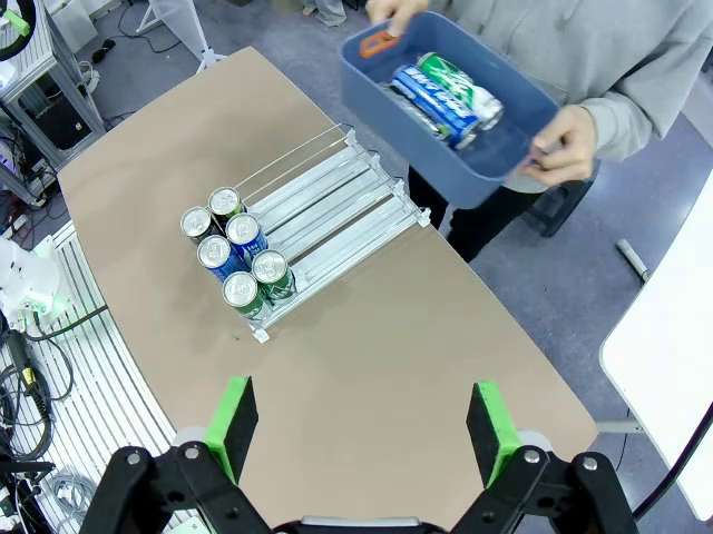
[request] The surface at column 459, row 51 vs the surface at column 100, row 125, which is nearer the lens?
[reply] I'd say the surface at column 459, row 51.
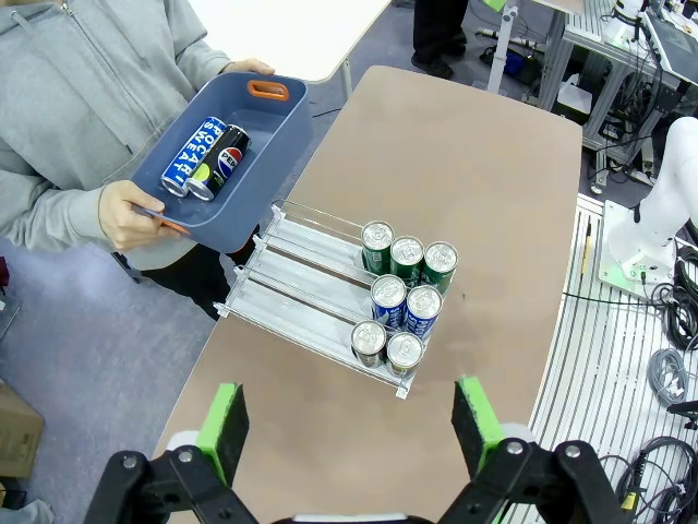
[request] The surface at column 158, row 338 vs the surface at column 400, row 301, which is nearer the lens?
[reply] I'd say the surface at column 400, row 301.
